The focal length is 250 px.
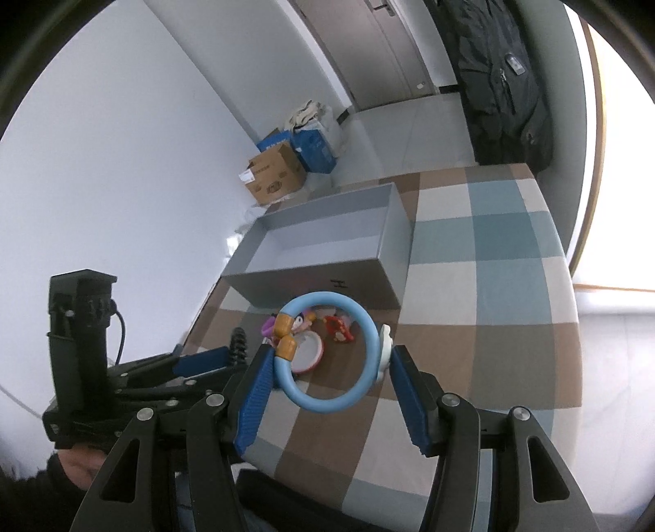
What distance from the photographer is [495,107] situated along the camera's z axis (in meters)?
0.286

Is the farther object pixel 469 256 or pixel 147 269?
pixel 147 269

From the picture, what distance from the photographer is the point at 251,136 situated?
126.1cm

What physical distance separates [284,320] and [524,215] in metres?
0.245

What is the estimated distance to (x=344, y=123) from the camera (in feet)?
6.744

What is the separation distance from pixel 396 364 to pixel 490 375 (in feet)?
0.298

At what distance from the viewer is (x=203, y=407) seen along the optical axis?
0.222ft

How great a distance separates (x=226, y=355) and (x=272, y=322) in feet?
0.195

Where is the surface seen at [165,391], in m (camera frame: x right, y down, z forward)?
(-0.106, 0.067, 0.123)

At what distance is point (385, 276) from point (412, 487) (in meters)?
0.150

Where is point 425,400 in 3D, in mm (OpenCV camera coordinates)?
(30, 38, 74)

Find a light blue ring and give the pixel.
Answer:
(330, 352)

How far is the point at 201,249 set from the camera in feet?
3.471

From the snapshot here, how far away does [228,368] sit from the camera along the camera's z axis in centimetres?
16.1

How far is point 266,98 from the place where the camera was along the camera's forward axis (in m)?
1.307

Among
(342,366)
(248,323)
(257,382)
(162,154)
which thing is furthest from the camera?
(162,154)

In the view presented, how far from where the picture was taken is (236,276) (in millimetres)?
247

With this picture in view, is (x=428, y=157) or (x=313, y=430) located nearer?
(x=313, y=430)
